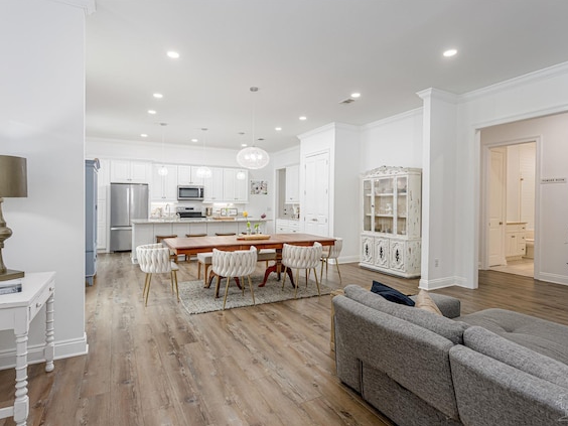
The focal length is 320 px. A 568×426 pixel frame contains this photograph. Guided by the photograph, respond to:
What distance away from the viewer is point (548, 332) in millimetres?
2052

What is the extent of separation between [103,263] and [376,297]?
6.37 m

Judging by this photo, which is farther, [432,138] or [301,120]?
[301,120]

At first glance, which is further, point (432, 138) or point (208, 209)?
point (208, 209)

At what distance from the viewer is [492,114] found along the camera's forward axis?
4.46 m

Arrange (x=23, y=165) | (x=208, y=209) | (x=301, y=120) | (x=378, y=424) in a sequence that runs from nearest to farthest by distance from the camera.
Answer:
1. (x=378, y=424)
2. (x=23, y=165)
3. (x=301, y=120)
4. (x=208, y=209)

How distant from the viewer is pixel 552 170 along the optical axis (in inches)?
206

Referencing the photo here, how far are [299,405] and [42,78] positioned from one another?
304 centimetres

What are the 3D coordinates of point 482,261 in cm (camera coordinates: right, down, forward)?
(405, 98, 637)

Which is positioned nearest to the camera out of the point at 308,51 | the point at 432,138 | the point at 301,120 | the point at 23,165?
the point at 23,165

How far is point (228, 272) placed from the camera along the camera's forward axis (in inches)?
149

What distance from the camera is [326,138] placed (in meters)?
6.79

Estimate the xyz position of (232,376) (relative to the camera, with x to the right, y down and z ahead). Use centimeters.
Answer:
(-38, 120, 235)

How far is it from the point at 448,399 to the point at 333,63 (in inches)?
139

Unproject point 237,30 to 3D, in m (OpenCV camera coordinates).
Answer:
(-0.45, -1.76, 3.06)

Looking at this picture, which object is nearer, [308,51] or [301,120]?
[308,51]

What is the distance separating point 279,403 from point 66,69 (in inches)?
116

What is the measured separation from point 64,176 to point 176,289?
2244 mm

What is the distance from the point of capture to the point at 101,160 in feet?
25.9

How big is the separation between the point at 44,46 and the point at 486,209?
7.06 m

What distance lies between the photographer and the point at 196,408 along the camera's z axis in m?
1.98

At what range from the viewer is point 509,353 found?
123 cm

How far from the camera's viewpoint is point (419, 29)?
119 inches
